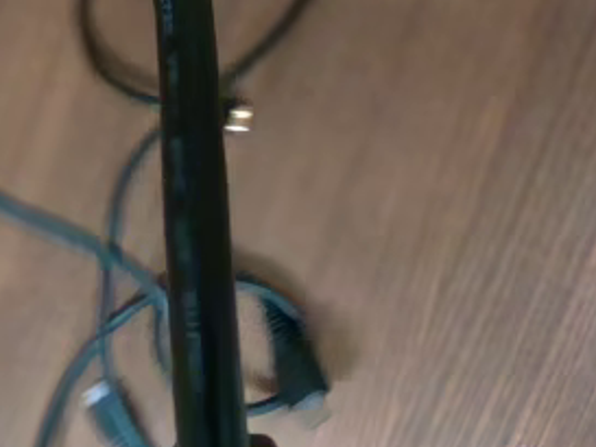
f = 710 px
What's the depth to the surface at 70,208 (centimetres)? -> 33.0
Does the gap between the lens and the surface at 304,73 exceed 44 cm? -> No
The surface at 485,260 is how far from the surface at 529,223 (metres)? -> 0.022
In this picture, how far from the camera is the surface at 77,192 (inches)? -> 13.0
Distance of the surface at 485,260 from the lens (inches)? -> 11.4
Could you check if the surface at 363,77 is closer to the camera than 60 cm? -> Yes
